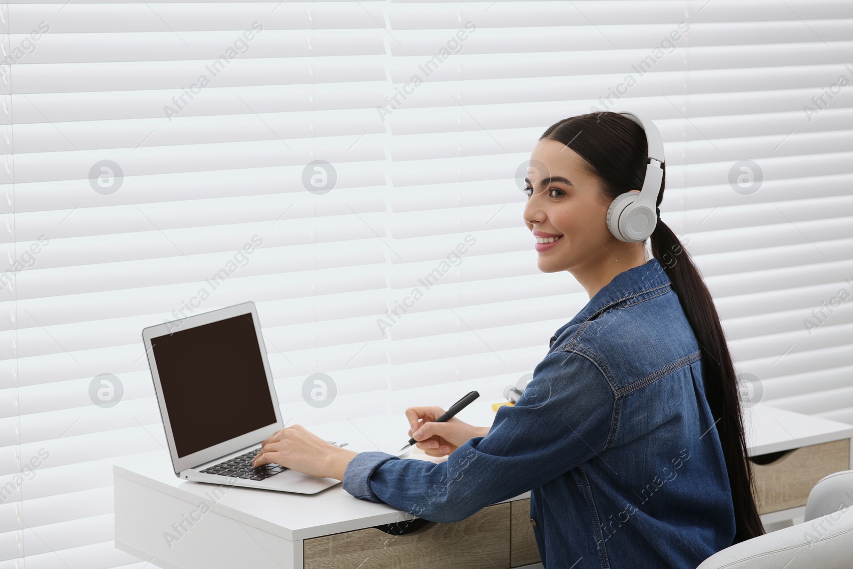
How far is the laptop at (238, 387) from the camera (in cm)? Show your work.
Edges: (249, 301), (298, 493)
Physical size ≈ 30.0 cm
Size in the image = √((298 - 249)² + (493 - 301)²) = 198 px
Focal length ≈ 2590 px
Distance = focal length × physical size / size in the image = 2590 × 30.0 / 198 = 392.4 cm
